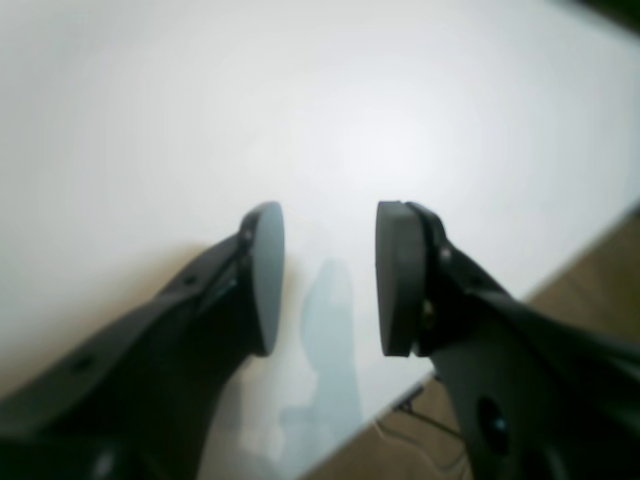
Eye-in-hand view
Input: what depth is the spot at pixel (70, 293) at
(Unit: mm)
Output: 143 mm
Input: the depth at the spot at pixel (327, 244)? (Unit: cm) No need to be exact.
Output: 17 cm
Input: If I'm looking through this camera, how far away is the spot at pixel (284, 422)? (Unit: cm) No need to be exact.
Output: 16 cm
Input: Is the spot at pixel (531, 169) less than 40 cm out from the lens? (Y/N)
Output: Y
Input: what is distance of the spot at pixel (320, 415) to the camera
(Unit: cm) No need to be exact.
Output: 17 cm
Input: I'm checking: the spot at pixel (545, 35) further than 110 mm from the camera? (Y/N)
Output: Y
